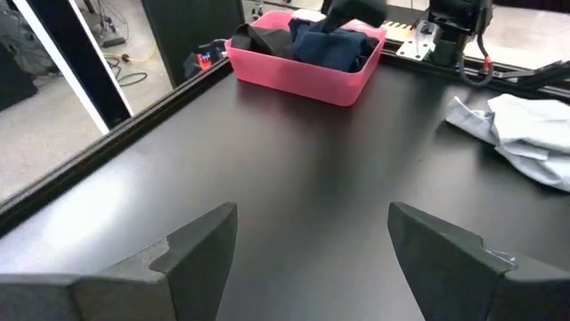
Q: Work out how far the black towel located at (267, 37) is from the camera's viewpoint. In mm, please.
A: 527
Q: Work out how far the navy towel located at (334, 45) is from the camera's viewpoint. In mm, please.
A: 446
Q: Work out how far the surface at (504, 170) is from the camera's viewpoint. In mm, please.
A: 377
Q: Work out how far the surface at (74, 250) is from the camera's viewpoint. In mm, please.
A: 326
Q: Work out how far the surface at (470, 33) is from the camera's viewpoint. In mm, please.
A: 479
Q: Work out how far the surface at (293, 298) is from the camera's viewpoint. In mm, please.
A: 280
